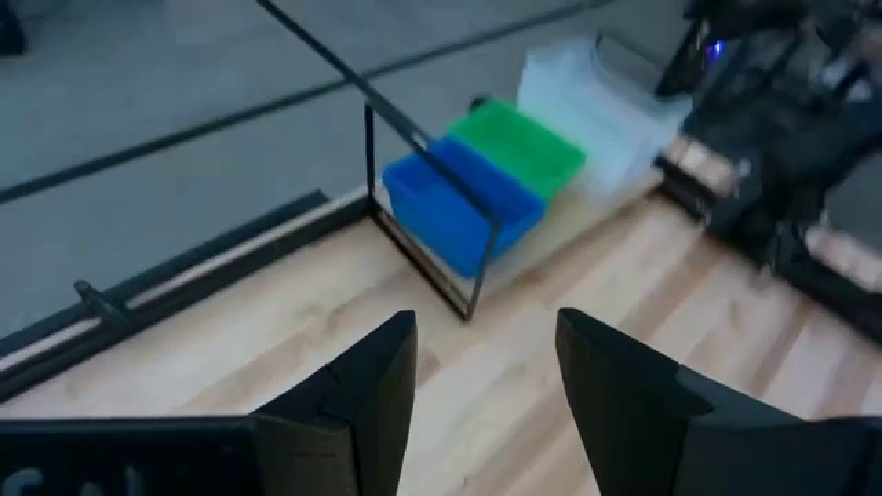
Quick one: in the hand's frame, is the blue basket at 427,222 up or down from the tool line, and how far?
78 mm down

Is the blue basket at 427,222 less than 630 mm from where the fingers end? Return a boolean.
true

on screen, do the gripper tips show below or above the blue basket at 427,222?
below

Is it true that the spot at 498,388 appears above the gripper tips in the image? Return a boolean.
false

